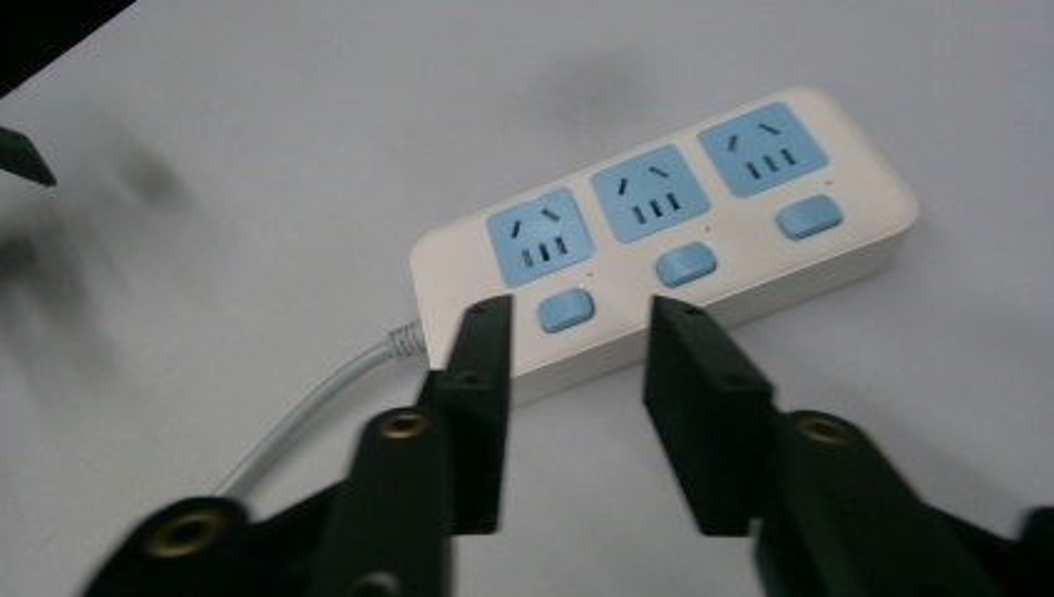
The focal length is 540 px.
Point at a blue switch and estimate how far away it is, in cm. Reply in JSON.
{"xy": [565, 309], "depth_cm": 17.9}
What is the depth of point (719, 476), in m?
0.075
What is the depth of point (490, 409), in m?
0.075
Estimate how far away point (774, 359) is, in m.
0.183
